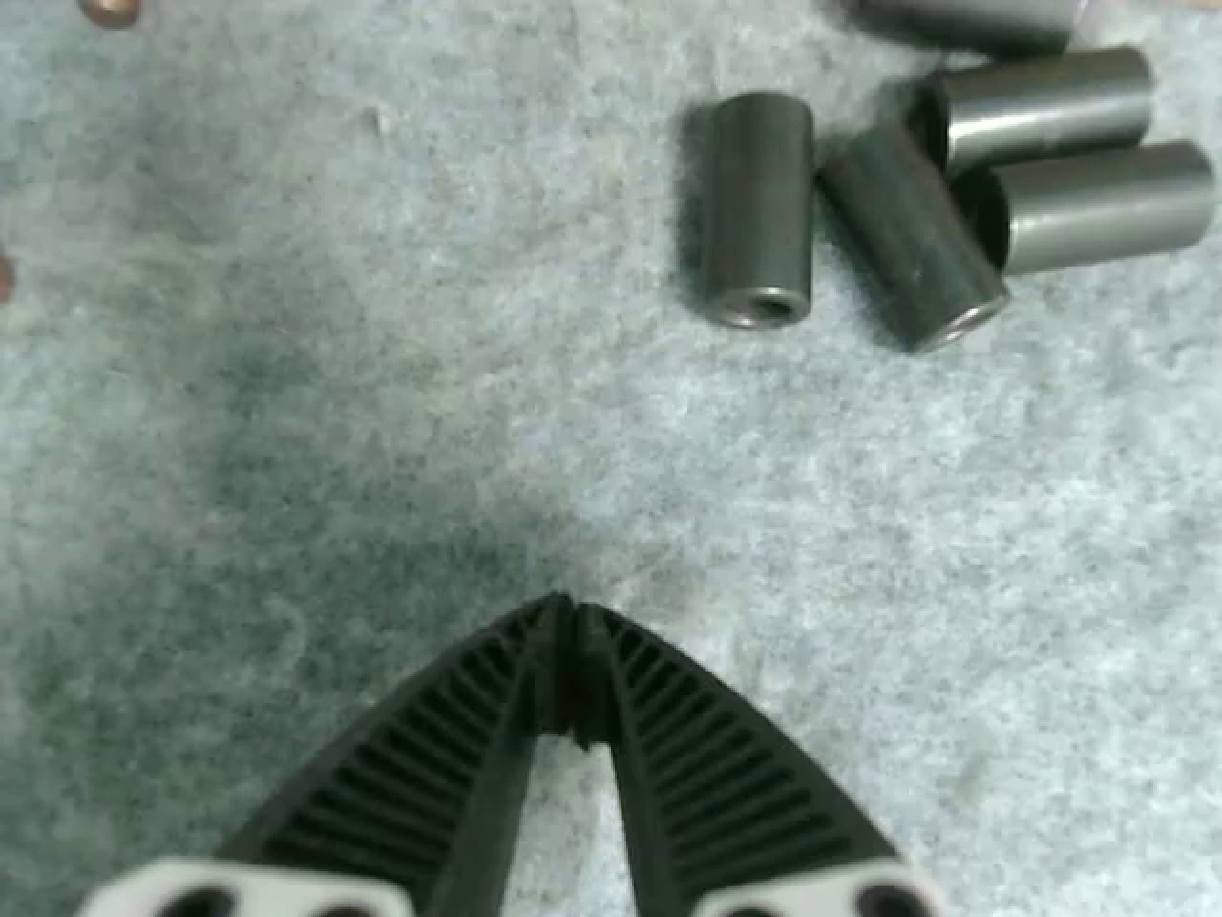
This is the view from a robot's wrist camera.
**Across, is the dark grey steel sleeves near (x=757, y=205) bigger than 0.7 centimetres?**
yes

